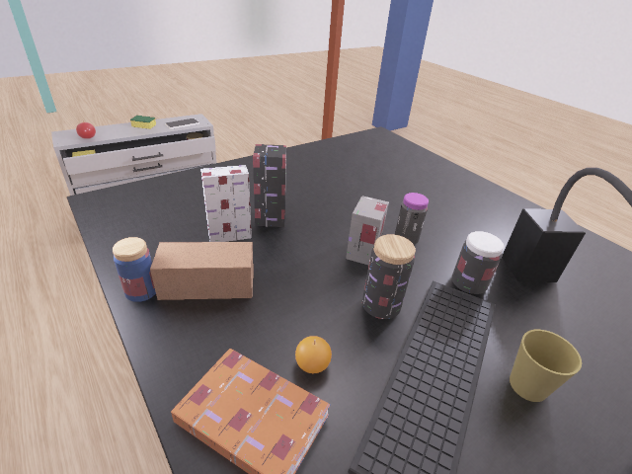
How far away from the viewer does the box near (x=202, y=270) sit? (in mm) Answer in JSON.
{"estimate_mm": 728}
If I drew a straight line from pixel (x=460, y=205) to pixel (x=436, y=409), how long would it be? (in mm) Answer in JSON.
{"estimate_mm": 673}
How do the cup near (x=549, y=355) and the jar near (x=477, y=263) compare, which is closer to the camera? Answer in JSON.
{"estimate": "cup"}
Guess how far pixel (x=70, y=375) is from the lens. (in mm) Answer in JSON.
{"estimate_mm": 1319}
depth from camera for pixel (x=83, y=235)
(in mm) Answer in JSON.
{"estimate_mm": 908}
Which is nearer in depth, pixel (x=534, y=257) or pixel (x=436, y=409)? Answer in JSON.
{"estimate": "pixel (x=436, y=409)"}
How far is pixel (x=277, y=377) from where the picture was taken? (in mm) Answer in JSON.
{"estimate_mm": 613}
Out of pixel (x=177, y=381) and pixel (x=460, y=205), which is closer in? Answer in JSON.
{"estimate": "pixel (x=177, y=381)"}
